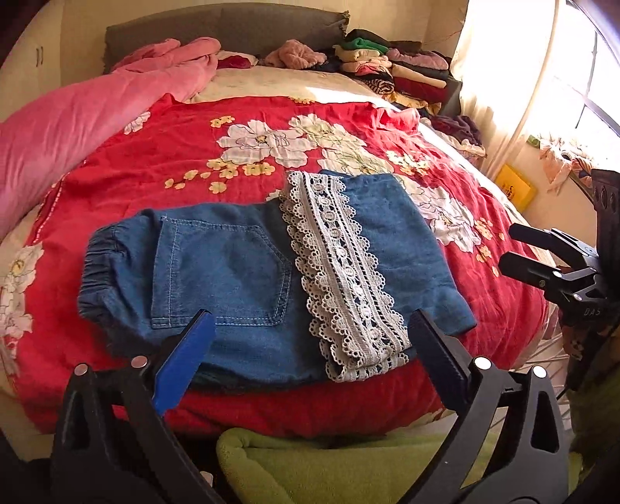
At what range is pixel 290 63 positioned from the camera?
131.7cm

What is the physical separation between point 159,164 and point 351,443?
437mm

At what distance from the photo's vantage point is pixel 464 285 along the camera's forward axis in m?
0.24

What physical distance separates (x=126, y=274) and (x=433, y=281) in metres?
0.28

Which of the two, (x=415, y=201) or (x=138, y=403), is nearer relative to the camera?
(x=138, y=403)

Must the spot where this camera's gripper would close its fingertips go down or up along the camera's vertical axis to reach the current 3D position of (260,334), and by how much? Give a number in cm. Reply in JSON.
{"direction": "down", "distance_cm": 2.8}

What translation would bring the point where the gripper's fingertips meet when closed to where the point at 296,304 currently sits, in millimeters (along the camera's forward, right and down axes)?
(57, -10, 11)

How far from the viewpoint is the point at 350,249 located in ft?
0.71

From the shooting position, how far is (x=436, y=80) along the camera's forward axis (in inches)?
53.72

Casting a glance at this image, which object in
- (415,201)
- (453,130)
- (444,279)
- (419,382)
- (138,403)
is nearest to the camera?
(138,403)

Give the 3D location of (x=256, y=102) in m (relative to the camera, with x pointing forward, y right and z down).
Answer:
(0.497, -0.129, -0.355)

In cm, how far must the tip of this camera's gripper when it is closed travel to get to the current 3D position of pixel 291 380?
5.9

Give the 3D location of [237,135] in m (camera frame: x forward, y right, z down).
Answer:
(0.368, -0.125, -0.194)

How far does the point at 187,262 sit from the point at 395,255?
0.624ft

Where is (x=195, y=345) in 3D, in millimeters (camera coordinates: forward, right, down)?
(86, -48, 41)

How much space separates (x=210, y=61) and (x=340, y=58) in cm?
104.1

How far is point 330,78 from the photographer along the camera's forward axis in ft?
3.91

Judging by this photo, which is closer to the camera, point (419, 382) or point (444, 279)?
point (419, 382)

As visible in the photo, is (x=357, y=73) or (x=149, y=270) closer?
(x=149, y=270)

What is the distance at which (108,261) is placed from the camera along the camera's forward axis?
0.443 feet

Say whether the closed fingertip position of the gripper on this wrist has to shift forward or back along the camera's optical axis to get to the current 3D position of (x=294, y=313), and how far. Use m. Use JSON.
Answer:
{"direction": "forward", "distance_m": 0.053}

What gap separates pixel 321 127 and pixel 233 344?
1.485 ft

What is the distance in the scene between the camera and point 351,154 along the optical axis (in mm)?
391

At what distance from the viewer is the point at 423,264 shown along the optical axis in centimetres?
22.8

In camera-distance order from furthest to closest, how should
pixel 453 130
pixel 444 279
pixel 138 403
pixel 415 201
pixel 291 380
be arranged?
pixel 453 130 → pixel 415 201 → pixel 444 279 → pixel 291 380 → pixel 138 403

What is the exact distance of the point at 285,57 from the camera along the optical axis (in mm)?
1303

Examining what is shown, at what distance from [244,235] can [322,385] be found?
0.487 feet
